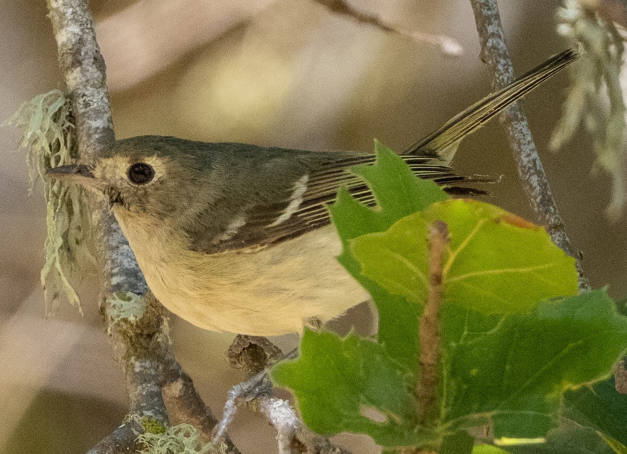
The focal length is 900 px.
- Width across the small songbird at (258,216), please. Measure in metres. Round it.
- Around 0.04 m, I'd say.
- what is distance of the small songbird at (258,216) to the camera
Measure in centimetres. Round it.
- I'd say 19 cm.
